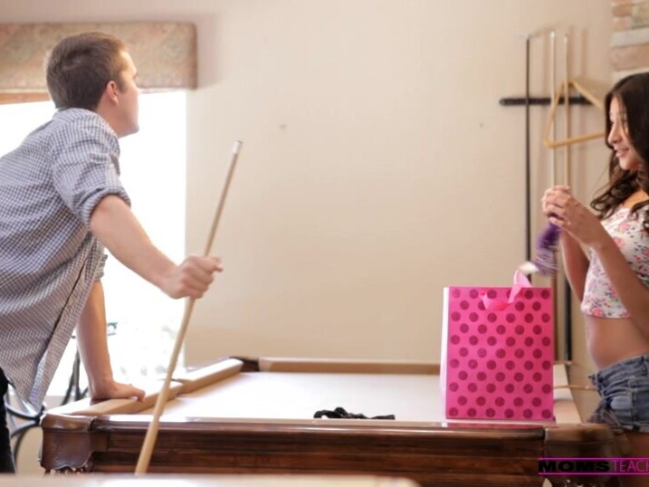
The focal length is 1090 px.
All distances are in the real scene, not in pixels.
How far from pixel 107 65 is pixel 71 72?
75 mm

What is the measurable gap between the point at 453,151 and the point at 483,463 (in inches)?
127

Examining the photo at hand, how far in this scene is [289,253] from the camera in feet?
17.0

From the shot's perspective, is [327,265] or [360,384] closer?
[360,384]

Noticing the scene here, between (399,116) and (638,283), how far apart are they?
315 centimetres

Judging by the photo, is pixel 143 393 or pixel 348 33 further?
pixel 348 33

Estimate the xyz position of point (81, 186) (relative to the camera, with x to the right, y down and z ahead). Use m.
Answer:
(-0.43, -0.10, 1.89)

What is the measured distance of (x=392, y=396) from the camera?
274 centimetres

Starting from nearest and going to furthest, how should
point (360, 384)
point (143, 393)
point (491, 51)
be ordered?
1. point (143, 393)
2. point (360, 384)
3. point (491, 51)

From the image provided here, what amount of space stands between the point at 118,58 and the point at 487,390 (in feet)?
3.31

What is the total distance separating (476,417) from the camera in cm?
217

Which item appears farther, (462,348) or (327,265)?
(327,265)

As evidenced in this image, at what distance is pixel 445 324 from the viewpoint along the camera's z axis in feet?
7.15

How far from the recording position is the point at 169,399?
8.49 feet

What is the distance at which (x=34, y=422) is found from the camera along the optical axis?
176 inches

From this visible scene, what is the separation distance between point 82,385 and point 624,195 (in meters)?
3.51

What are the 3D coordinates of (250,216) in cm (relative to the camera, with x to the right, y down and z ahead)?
(-35, -13, 517)

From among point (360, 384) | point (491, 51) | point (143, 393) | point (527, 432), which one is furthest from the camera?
point (491, 51)

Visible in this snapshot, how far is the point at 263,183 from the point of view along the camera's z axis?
518 cm

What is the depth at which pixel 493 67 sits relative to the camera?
199 inches

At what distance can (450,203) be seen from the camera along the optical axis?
16.7 ft

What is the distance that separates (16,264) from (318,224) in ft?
10.6

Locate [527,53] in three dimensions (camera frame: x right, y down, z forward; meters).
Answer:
(0.93, -0.87, 5.02)
